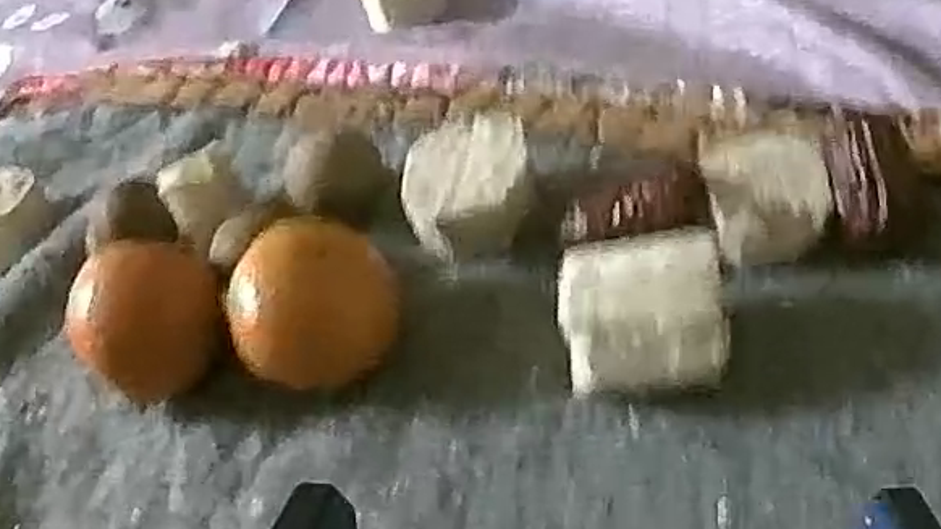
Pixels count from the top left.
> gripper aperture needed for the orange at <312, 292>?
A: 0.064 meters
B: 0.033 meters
B
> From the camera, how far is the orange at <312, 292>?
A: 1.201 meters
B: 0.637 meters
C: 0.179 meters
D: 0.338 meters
C
